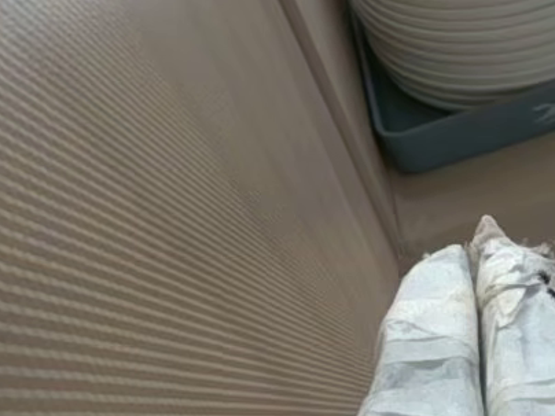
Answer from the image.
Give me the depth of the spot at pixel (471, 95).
64.8 cm.
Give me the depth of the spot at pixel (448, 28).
61.4 cm.
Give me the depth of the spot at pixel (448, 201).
64.2 cm.
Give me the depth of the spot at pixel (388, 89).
69.4 cm.
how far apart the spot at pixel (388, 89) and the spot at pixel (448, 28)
About 9.2 cm.
